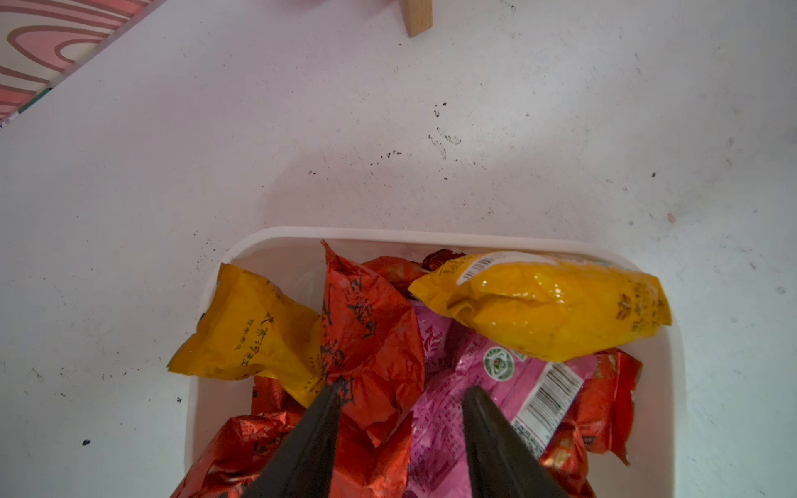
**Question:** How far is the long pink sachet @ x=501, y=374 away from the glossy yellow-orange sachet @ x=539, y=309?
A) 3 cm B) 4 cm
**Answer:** B

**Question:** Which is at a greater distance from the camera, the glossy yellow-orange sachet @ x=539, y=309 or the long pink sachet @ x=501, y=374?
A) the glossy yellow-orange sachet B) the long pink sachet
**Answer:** B

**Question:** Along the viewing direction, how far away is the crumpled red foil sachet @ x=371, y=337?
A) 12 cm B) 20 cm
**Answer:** A

